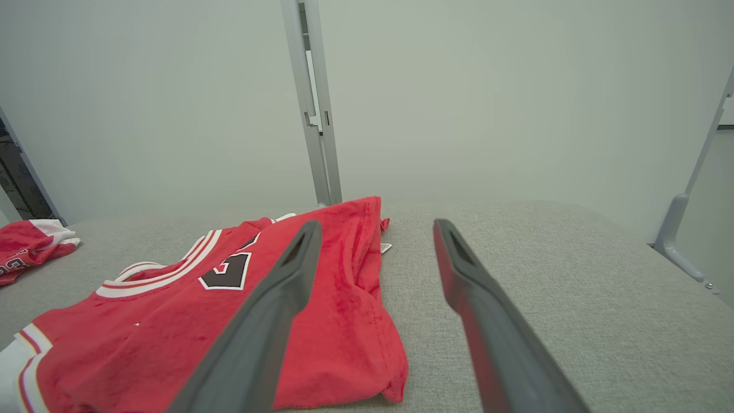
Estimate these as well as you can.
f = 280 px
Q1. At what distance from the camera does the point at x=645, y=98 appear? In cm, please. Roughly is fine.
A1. It's roughly 64cm from the lens.

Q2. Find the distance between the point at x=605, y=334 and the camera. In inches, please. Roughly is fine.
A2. Looks like 9in.

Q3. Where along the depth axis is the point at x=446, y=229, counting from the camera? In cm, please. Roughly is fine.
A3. That's 10cm.

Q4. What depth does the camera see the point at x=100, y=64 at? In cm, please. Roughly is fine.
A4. That's 73cm.

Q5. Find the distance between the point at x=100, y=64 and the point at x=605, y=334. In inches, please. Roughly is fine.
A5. About 46in apart.

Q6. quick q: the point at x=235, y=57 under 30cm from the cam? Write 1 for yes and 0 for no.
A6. 0

